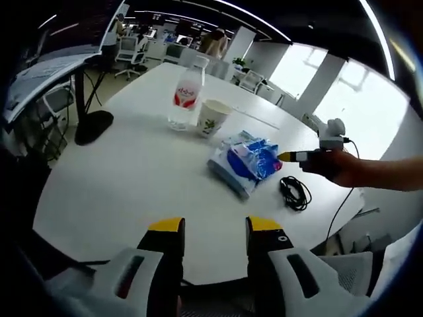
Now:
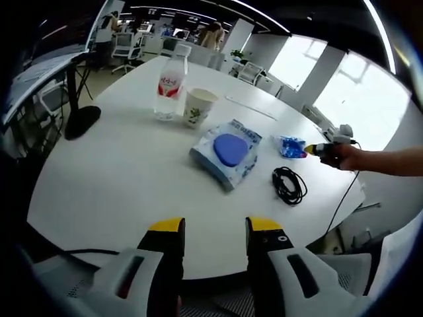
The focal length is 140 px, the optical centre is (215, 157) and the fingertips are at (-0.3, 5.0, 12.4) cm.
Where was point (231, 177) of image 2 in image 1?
[246, 187]
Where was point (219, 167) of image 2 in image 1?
[235, 177]
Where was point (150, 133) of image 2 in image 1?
[163, 142]
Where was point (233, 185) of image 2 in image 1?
[249, 194]
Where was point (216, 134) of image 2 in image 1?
[229, 145]
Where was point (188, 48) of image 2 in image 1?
[205, 59]
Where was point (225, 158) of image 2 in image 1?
[239, 169]
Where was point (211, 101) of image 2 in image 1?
[226, 113]
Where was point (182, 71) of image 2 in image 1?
[199, 83]
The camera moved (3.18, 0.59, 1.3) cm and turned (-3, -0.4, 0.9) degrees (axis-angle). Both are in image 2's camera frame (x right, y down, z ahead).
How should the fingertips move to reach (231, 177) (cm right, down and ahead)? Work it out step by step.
Match in image 1: (246, 187)
Lens distortion: small
Without the rotation = (246, 187) rotated by (3, 0.4, -0.9) degrees = (247, 179)
Shift in x = 247 - 231 = 16 px
Pixels from centre = 247 - 215 = 32 px
Depth = (focal length * move right - pixels from centre * move ahead) / shift = (140 * 3.18 - 32 * 1.3) / 16 = (445.2 - 41.6) / 16 = 403.6 / 16 = 25.2 cm
Right of the camera ≈ 3.0 cm
Down from the camera ≈ 3.7 cm
Offset = (right, down, depth) - fingertips = (3.0, 3.7, 25.2) - (-0.3, 5.0, 12.4) = (3.3, -1.3, 12.8) cm
Would the fingertips close on that exact spot? no
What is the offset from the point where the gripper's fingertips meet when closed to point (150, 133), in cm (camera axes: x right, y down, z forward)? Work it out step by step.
Match in image 1: (163, 142)
Lens distortion: too large to triangulate
Depth ≈ 25.8 cm
Right of the camera ≈ -13.2 cm
Down from the camera ≈ -4.9 cm
Offset = (right, down, depth) - fingertips = (-13.2, -4.9, 25.8) - (-0.3, 5.0, 12.4) = (-12.9, -9.9, 13.4) cm
Would the fingertips close on that exact spot? no
